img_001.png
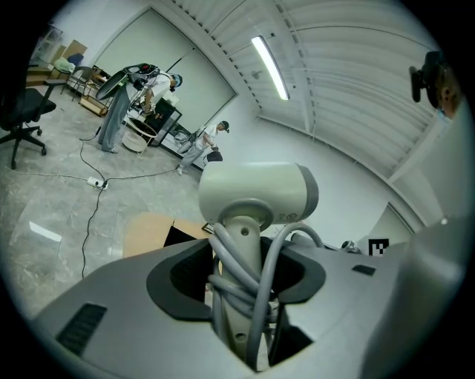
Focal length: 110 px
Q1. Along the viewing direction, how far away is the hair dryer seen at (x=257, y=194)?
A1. roughly 0.10 m

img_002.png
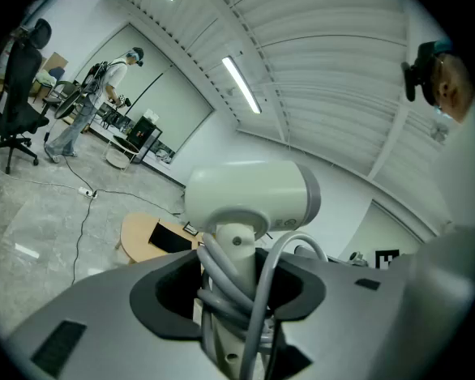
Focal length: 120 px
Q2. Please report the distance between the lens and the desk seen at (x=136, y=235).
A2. roughly 0.59 m

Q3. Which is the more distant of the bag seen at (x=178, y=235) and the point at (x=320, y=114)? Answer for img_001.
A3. the point at (x=320, y=114)

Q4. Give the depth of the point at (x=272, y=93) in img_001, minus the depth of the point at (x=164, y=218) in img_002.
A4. 0.46 m

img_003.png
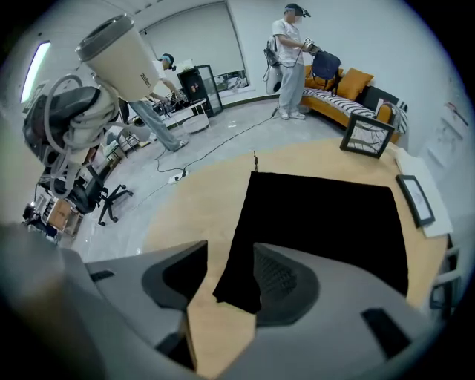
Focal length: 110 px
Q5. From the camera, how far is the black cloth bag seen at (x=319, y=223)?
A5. roughly 0.15 m

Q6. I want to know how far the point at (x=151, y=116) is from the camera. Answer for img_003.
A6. roughly 0.97 m

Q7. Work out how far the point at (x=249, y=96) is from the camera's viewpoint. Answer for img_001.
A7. roughly 2.80 m

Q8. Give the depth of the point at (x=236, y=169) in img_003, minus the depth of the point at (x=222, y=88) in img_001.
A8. -2.19 m

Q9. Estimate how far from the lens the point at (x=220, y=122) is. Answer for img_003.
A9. roughly 1.75 m

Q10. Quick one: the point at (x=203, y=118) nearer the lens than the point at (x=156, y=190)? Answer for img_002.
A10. no

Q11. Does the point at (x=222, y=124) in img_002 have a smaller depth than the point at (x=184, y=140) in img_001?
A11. no

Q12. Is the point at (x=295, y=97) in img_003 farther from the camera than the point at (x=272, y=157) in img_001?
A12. no

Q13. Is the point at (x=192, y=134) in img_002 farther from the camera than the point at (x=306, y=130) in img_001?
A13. yes

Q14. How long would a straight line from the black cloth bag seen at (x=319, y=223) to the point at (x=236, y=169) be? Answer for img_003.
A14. roughly 0.21 m

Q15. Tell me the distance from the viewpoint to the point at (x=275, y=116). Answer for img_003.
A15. roughly 1.49 m

